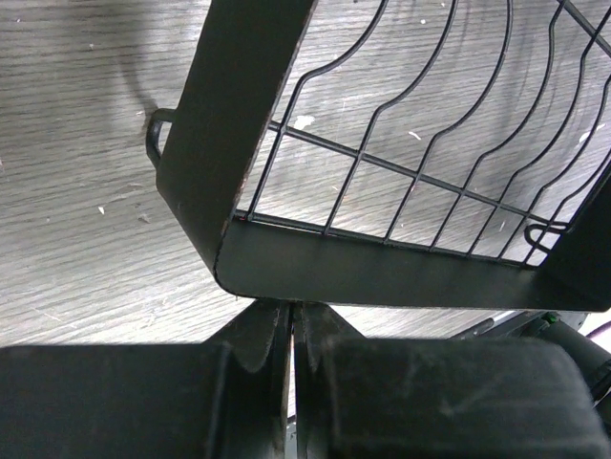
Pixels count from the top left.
proximity winner the point at 100,188 vs the point at 334,405: the point at 334,405
est. distance the point at 89,150 to the point at 115,219: 3 cm
the point at 115,219 depth estimate: 15 cm
the point at 89,150 depth (from camera): 13 cm
distance the point at 233,201 to the point at 397,132: 13 cm
the point at 397,132 camera range: 20 cm
the point at 100,188 to the point at 334,405 straight line: 13 cm
